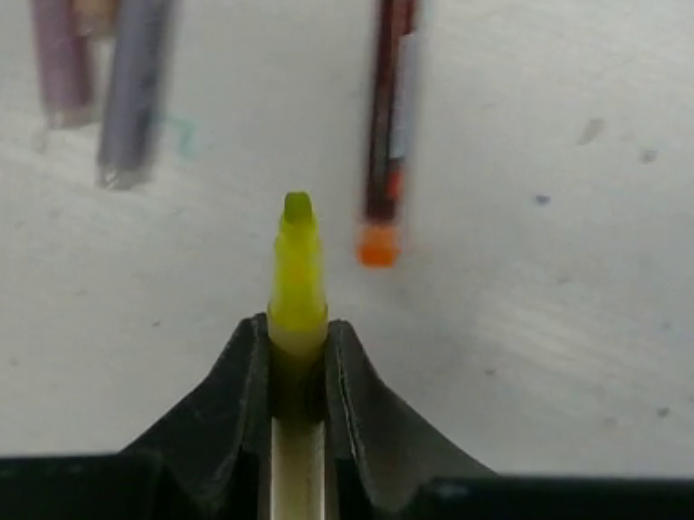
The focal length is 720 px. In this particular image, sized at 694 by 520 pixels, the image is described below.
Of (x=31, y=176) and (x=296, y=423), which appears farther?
(x=31, y=176)

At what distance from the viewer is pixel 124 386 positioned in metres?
0.204

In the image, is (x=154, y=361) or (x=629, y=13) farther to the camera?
(x=154, y=361)

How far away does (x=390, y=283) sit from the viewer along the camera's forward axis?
0.625 ft

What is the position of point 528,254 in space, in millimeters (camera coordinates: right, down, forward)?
(46, -2, 186)

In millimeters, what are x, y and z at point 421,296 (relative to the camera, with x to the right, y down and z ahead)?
(19, 9, 191)

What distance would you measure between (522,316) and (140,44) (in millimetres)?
119

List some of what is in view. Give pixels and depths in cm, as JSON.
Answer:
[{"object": "uncapped yellow pen", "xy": [296, 278], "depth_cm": 12.8}]

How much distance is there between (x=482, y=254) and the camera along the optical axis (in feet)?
0.612

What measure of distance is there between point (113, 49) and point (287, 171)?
2.11 inches

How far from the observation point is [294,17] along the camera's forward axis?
174mm

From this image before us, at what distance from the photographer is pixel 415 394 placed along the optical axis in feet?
0.650

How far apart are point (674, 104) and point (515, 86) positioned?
0.038 meters

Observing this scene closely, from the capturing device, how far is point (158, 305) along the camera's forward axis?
19.7 centimetres

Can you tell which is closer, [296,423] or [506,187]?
[296,423]

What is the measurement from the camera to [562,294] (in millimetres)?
188

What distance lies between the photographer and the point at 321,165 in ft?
0.601

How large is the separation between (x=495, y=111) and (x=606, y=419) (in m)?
0.087
